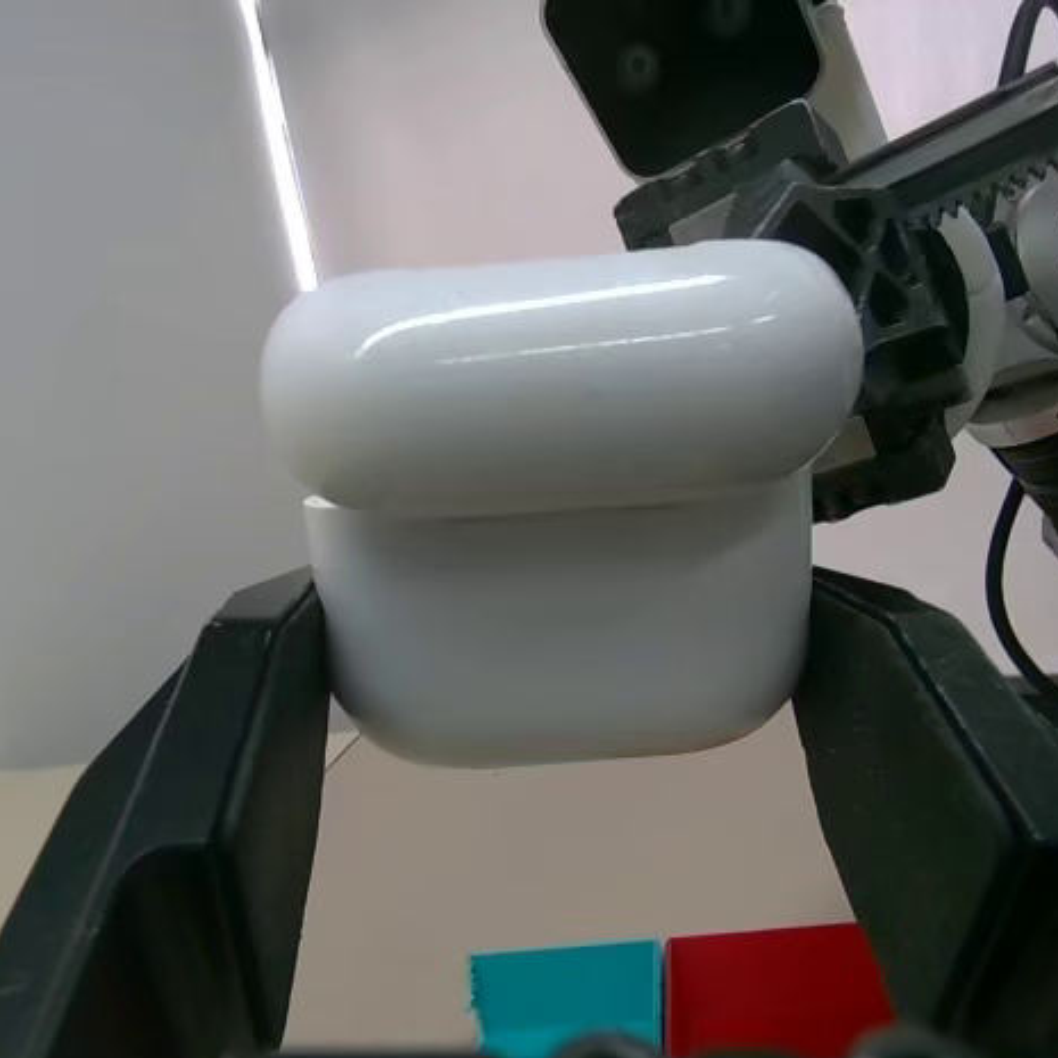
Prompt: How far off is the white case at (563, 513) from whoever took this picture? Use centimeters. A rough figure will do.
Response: 8 cm

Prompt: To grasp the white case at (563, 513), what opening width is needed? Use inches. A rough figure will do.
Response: 2 in

